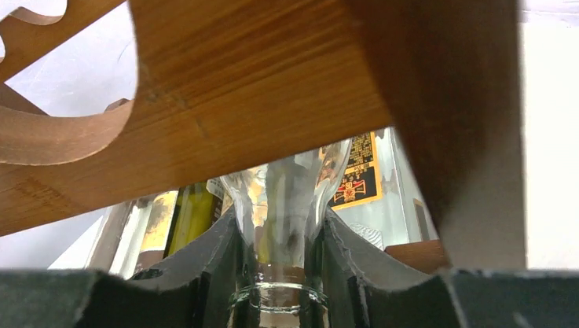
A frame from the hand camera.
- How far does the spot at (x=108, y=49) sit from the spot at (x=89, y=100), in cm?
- 8.1 centimetres
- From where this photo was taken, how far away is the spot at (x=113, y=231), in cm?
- 43.0 centimetres
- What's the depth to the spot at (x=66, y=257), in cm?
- 52.9 centimetres
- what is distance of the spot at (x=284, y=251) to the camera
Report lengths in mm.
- 103 millimetres
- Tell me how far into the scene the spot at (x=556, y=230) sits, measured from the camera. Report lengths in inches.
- 9.1 inches
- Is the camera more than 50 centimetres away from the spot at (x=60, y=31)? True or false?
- false
